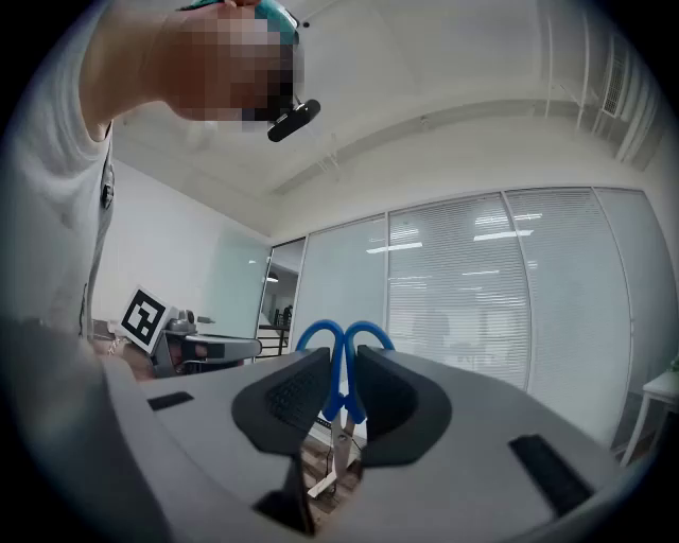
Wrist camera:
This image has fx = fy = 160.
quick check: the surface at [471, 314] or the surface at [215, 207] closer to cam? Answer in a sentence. The surface at [471, 314] sits closer.
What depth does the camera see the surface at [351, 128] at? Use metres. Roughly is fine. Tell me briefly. Looks like 1.6 metres.
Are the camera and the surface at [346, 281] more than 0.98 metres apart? Yes
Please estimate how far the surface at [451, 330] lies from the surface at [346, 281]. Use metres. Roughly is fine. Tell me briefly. Roughly 1.0 metres.
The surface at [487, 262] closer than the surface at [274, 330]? Yes
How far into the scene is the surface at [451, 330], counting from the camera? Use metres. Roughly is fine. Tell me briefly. Close to 1.0 metres.
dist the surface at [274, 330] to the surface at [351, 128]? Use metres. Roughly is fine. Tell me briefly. Somewhere around 3.0 metres.
